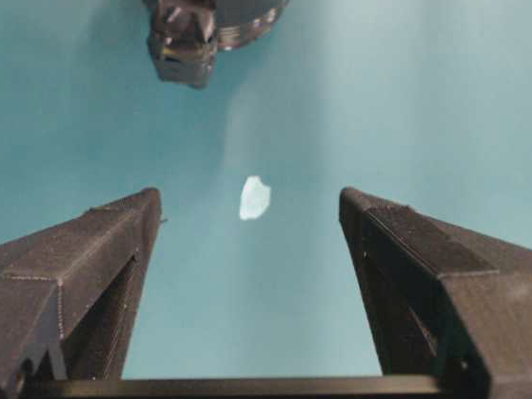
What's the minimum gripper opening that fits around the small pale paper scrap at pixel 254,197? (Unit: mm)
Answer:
Approx. 13 mm.
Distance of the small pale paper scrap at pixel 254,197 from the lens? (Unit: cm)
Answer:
Approx. 25.8 cm.
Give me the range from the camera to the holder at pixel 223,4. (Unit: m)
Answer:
Approx. 0.213 m.
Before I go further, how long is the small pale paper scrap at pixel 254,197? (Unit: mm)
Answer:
Approx. 19 mm.
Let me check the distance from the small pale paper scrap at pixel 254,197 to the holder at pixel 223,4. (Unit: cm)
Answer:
Approx. 8.4 cm.
